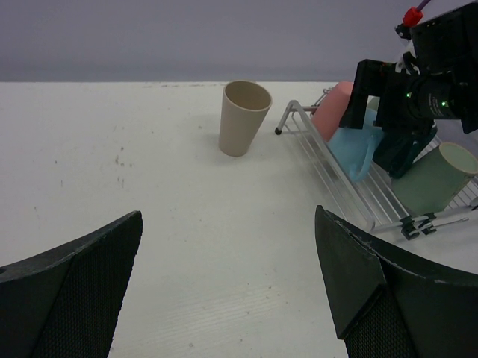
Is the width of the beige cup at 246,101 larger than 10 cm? No.
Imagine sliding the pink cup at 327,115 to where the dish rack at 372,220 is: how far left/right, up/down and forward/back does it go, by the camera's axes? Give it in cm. 3 cm right; 19 cm down; 13 cm back.
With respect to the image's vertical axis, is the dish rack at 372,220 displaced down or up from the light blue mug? Down.
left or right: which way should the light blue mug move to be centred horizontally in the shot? Left.
